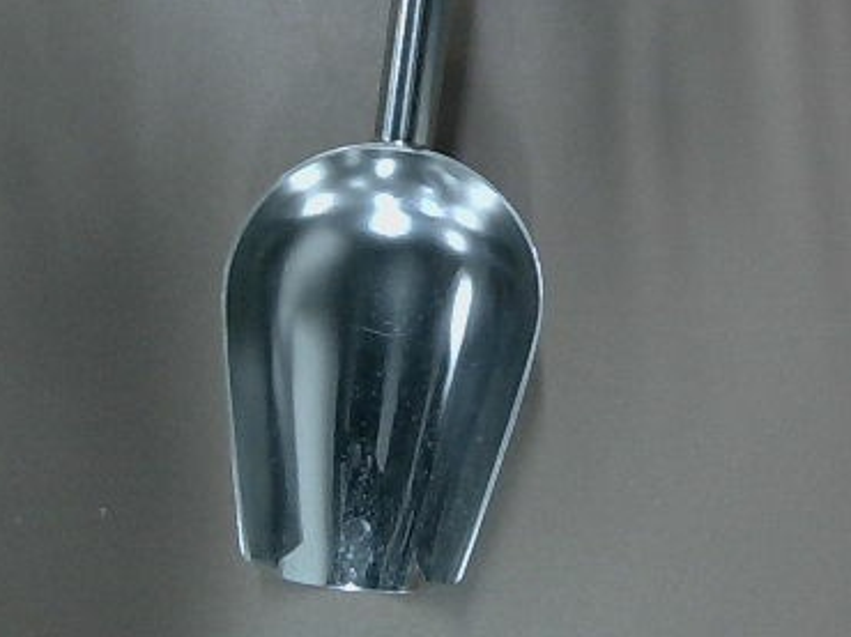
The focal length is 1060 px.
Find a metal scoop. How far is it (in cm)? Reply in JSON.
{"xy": [382, 270], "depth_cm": 32.3}
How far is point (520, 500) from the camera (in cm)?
36.1
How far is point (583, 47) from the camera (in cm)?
37.7
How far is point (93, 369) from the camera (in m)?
0.35
